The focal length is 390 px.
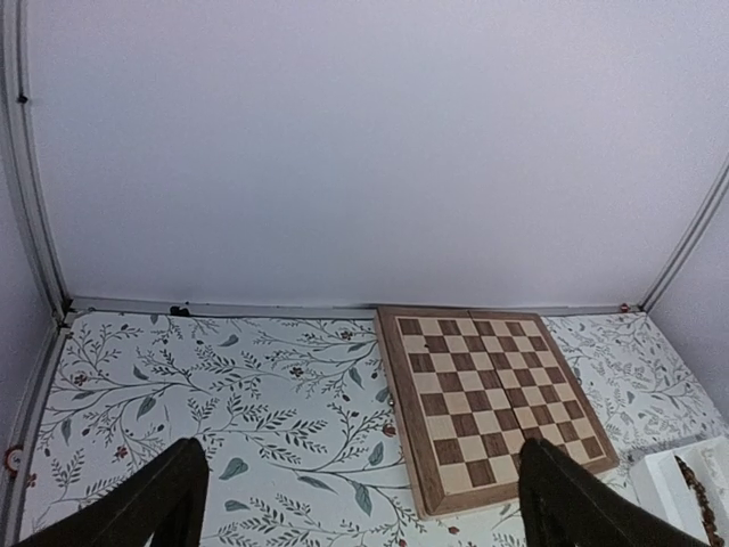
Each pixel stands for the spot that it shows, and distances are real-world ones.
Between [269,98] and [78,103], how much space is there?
213 mm

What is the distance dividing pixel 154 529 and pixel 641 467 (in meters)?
0.581

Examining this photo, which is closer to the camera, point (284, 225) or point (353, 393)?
point (353, 393)

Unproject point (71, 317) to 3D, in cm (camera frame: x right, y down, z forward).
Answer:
(-38.5, 6.6, 41.6)

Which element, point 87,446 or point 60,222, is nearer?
point 87,446

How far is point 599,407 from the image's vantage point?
0.493m

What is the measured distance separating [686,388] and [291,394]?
750 millimetres

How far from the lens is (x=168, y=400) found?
0.369 metres

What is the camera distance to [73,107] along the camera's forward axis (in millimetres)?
312

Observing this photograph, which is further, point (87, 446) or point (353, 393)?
point (353, 393)

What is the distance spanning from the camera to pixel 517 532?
0.327 m

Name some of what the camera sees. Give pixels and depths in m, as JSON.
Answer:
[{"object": "tray", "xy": [672, 472], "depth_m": 0.393}, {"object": "chessboard", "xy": [490, 403], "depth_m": 0.433}]

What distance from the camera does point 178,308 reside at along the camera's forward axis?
47.5cm

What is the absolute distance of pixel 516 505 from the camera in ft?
1.161

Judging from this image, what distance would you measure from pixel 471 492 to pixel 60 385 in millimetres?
460

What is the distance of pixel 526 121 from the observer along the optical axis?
442 mm

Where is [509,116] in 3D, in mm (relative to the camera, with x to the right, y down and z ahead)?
(185, -188, 434)

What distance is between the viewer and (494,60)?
385 millimetres
